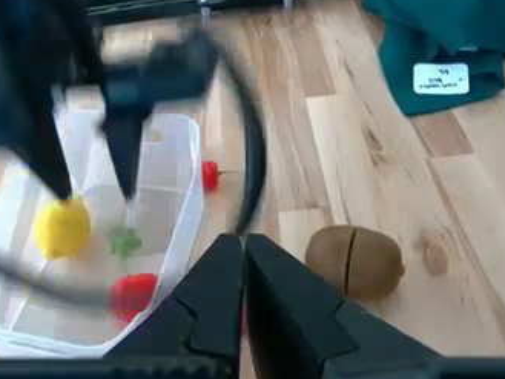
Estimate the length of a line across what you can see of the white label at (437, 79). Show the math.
Real size ≈ 5.2 cm
Opposite edges: (413, 79), (468, 79)
Size in pixels = 468 − 413 = 55 px
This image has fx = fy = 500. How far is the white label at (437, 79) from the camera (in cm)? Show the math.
Depth = focal length × real size / size in pixels = 500 × 5.2 / 55 = 47.3 cm
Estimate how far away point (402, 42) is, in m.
0.538
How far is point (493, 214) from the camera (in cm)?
39.1
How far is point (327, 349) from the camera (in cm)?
6.1
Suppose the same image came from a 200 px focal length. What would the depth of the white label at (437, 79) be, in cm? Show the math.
Depth = focal length × real size / size in pixels = 200 × 5.2 / 55 = 18.9 cm
